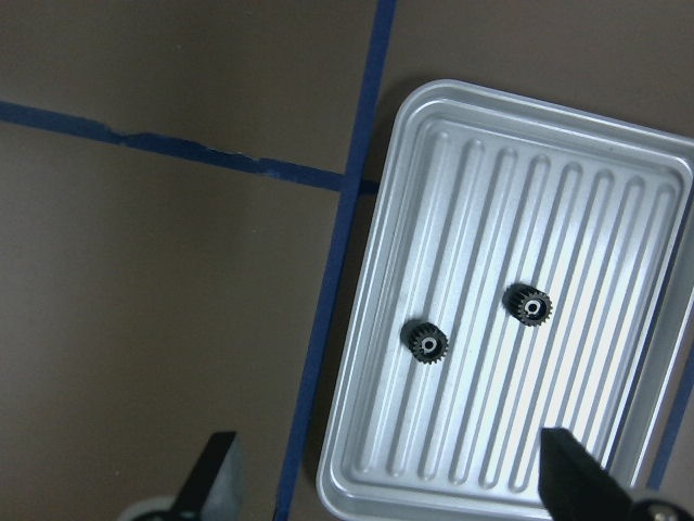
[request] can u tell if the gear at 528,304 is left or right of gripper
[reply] right
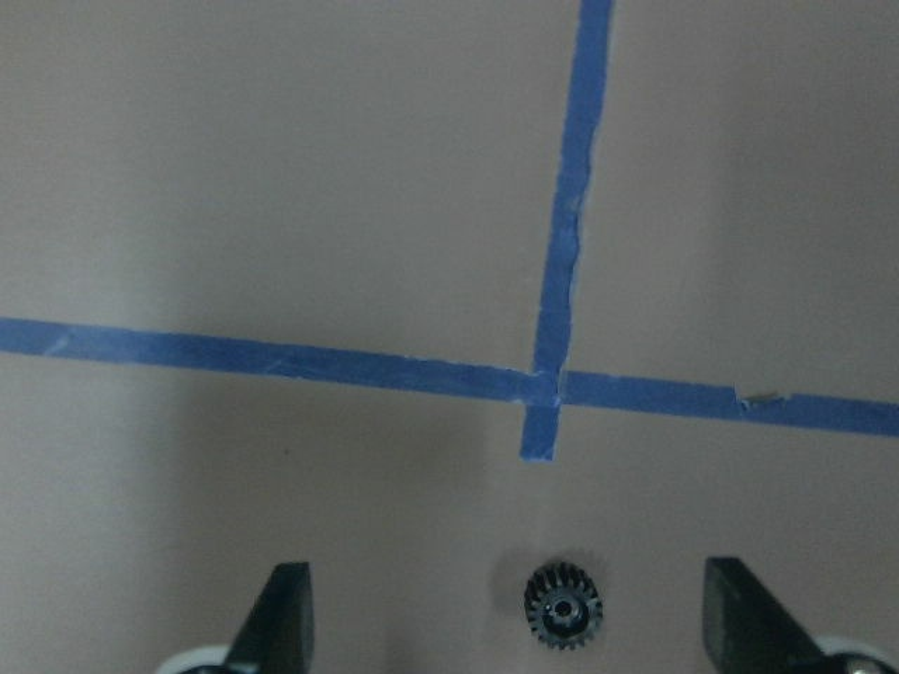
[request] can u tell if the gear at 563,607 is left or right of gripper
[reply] right
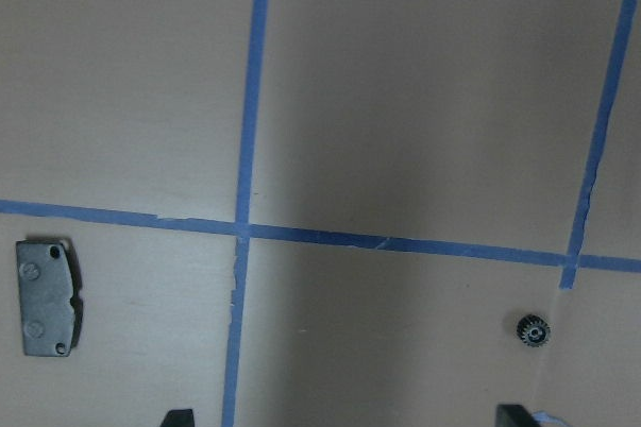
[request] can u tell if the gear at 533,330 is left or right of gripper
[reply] right
